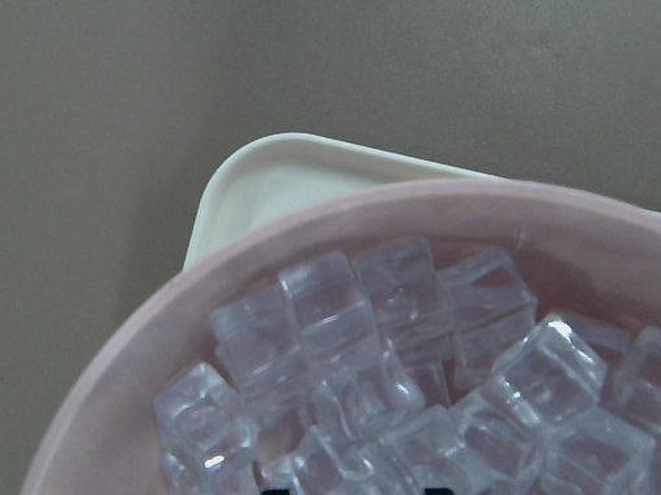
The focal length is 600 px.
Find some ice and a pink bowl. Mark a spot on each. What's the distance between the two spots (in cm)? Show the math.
Ice: pixel (596, 456), depth ≈ 15.7 cm
Pink bowl: pixel (598, 255), depth ≈ 14.8 cm
Difference in the image plane ≈ 5.3 cm
Depth difference = 15.7 - 14.8 = 0.9 cm
Straight-line distance = √(difference in the image plane² + depth difference²) = √(5.3² + 0.9²) = 5.4 cm
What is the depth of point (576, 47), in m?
0.229
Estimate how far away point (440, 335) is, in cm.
16.9
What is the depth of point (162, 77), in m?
0.243
